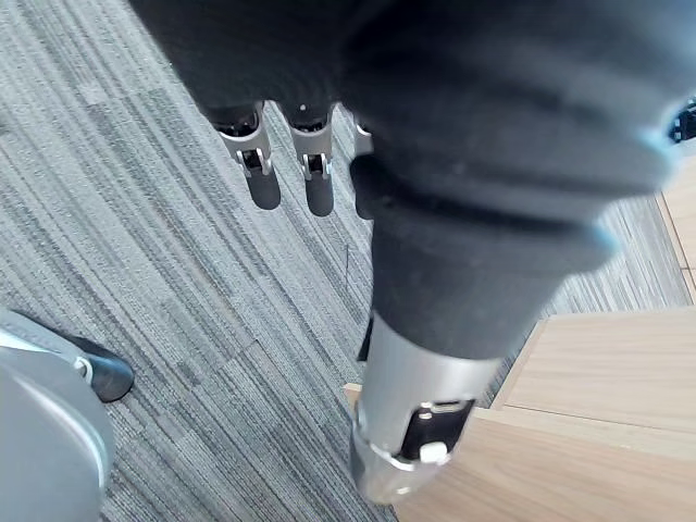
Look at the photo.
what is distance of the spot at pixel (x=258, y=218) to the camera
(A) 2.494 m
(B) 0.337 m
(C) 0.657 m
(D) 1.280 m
(C)
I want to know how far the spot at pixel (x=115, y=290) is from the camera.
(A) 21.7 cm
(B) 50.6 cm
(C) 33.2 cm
(B)
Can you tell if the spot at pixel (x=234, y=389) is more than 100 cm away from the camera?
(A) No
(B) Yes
(A)
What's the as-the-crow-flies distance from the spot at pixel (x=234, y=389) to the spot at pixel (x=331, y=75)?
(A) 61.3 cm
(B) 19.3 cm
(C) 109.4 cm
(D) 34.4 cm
(A)
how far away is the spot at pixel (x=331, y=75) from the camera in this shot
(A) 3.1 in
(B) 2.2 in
(B)
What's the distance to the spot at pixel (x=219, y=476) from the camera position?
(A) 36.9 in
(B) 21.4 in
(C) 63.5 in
(B)
